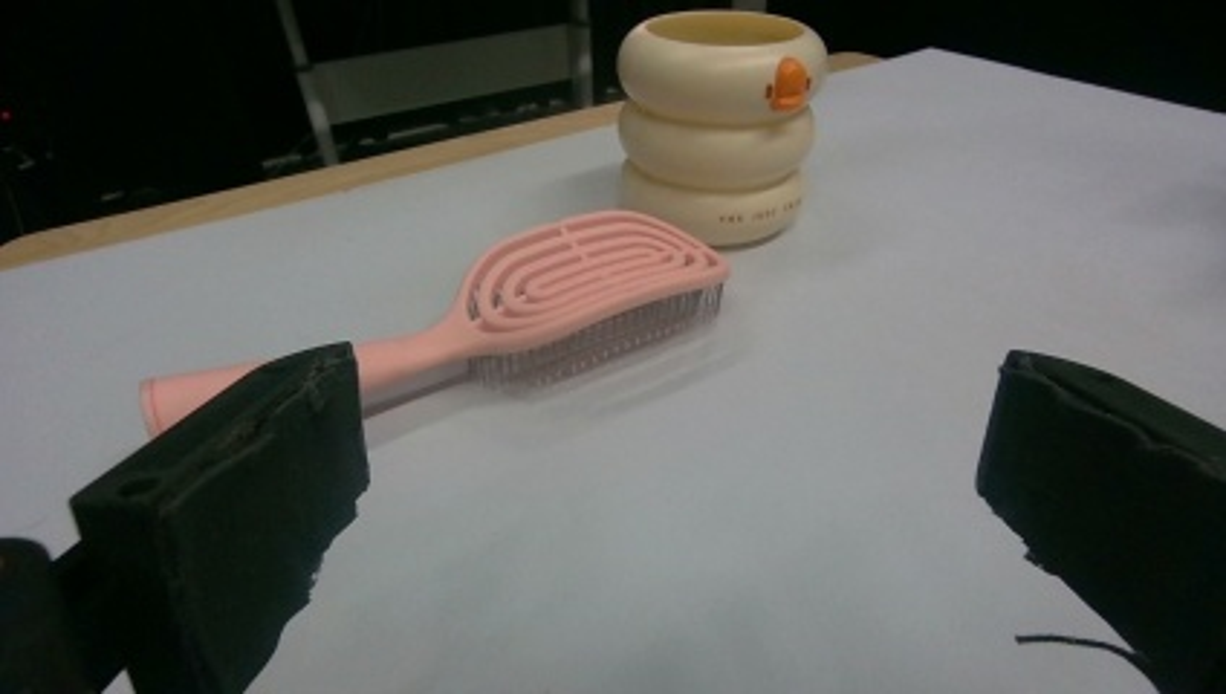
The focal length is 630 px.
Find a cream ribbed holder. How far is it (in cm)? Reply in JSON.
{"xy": [721, 67], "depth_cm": 27.6}
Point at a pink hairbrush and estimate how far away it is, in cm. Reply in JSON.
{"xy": [597, 281], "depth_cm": 24.9}
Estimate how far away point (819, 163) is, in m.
0.42
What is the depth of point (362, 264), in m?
0.33
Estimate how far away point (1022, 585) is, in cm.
18.1
